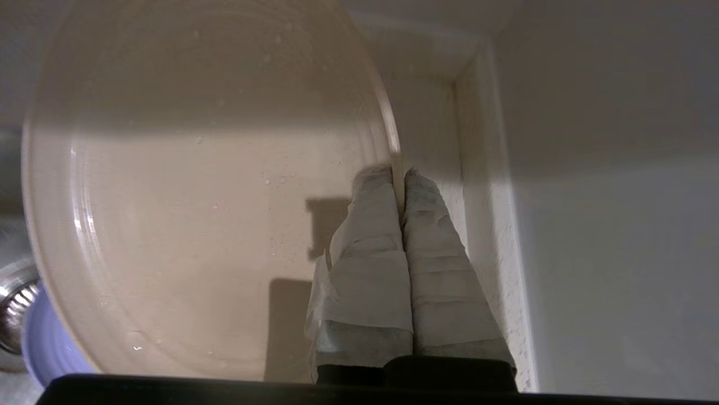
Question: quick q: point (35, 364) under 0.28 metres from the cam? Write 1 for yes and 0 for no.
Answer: 0

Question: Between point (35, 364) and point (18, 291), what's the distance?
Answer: 0.092 metres

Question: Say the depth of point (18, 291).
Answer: 0.395 metres

